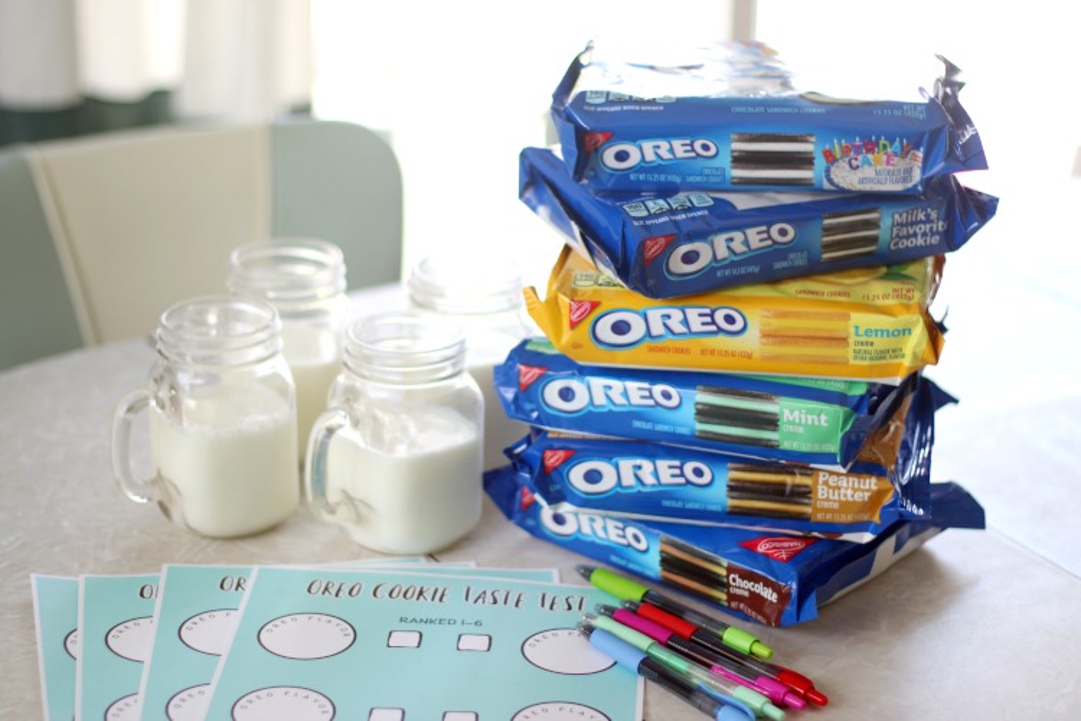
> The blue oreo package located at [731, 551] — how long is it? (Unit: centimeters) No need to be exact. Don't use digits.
twenty-seven centimetres
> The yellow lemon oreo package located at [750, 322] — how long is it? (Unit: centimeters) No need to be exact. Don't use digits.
twenty-two centimetres
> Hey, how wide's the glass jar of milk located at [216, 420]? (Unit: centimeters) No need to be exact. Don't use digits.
ten centimetres
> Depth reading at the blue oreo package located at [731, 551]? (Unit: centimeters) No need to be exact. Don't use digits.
one hundred one centimetres
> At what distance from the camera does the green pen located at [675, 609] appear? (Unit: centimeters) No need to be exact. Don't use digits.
one hundred centimetres
